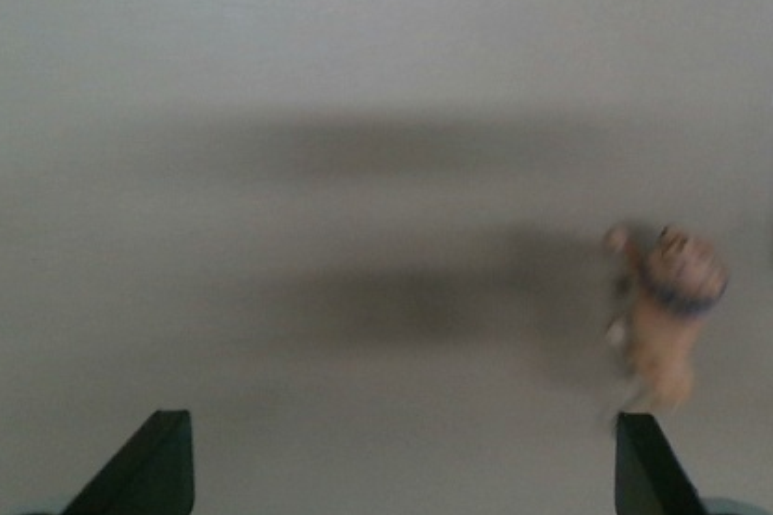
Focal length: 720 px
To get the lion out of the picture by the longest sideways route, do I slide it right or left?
left
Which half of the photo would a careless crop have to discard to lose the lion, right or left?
right
